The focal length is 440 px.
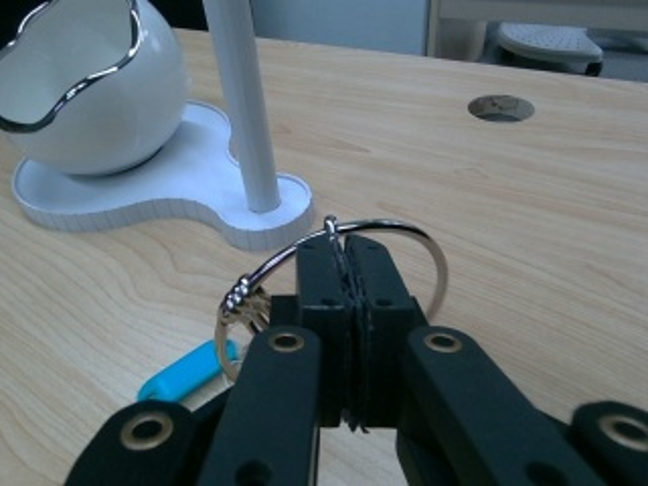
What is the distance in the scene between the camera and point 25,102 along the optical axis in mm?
299

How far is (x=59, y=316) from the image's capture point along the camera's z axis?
0.749ft

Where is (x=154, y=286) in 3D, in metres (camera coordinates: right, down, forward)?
(-0.094, 0.024, 0.240)

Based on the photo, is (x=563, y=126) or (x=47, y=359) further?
(x=563, y=126)

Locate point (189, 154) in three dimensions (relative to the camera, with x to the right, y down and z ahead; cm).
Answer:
(-9.9, -6.5, 31.9)

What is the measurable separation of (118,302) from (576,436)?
0.23m

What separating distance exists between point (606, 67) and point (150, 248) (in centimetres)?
196.9

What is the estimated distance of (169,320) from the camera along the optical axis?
0.22m

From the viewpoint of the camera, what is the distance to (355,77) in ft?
1.42

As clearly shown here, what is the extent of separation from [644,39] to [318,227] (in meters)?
2.19

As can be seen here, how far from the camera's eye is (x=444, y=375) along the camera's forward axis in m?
0.06

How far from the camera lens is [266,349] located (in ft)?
0.22

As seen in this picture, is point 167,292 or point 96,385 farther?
point 167,292

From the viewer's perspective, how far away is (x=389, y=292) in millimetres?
84

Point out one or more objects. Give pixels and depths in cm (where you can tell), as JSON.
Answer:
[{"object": "blue tag", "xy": [179, 373], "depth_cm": 18.7}, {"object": "key ring", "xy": [408, 231]}]

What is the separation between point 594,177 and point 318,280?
26.0 cm

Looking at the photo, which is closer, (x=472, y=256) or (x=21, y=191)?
(x=472, y=256)

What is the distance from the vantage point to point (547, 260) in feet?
0.76
